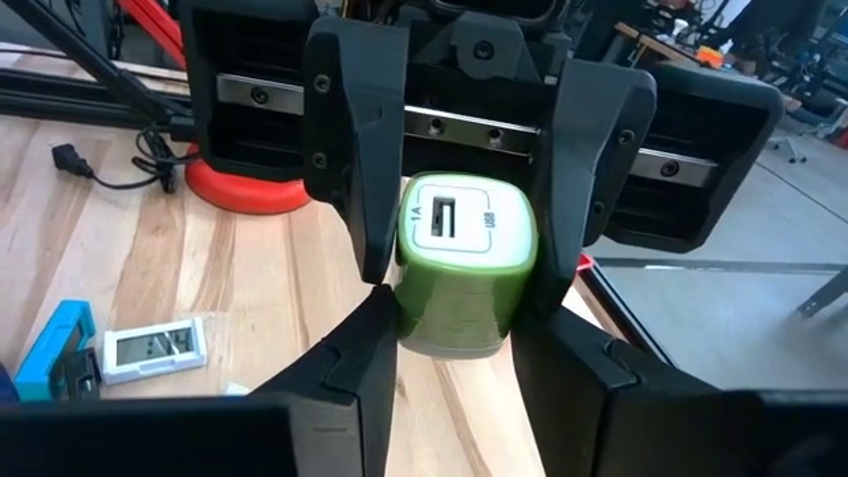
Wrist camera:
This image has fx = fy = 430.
Could you tell me whether the green block at 464,266 would fit into a gap 0.057m wide?
yep
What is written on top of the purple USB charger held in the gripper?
The charger is green, not purple; it reads "1A" and "USB".
I need the length of the green block at 464,266. Give it in m.
approximately 0.042m
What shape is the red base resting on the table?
Round, like a disc.
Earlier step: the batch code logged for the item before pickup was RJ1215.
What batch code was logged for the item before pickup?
The batch code logged before pickup was RJ1215.
please estimate depth for the green block at 464,266
Give it in m.
approximately 0.082m
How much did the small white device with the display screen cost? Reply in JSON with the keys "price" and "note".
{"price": null, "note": "The price can't be told from the photo."}
